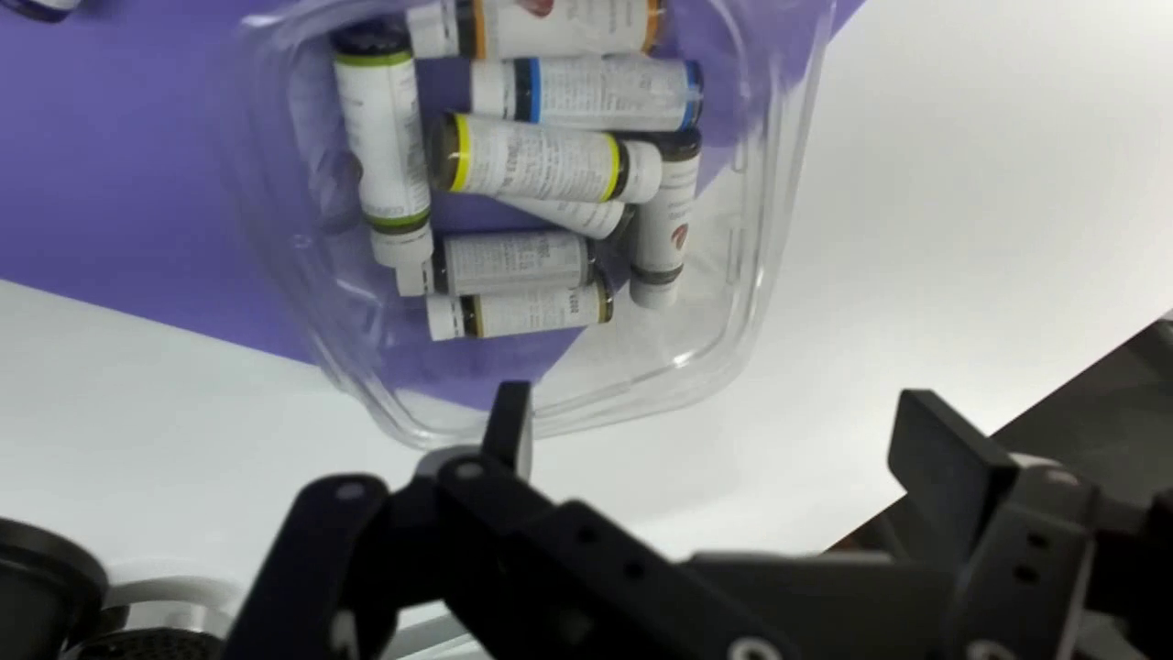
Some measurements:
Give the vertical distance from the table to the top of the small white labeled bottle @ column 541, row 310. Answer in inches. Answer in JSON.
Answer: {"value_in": 1.1}
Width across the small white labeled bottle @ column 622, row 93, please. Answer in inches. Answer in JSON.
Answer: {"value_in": 0.8}
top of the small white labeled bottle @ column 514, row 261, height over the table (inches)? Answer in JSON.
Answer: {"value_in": 1.2}
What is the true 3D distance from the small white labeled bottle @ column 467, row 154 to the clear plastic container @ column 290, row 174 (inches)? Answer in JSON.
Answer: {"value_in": 3.3}
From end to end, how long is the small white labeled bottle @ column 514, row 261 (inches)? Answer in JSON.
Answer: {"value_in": 3.0}
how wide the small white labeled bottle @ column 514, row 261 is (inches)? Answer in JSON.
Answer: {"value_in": 0.9}
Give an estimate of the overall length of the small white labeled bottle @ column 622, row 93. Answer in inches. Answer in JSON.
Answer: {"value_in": 3.0}
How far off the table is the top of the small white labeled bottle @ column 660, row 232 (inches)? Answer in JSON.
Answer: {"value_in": 1.3}
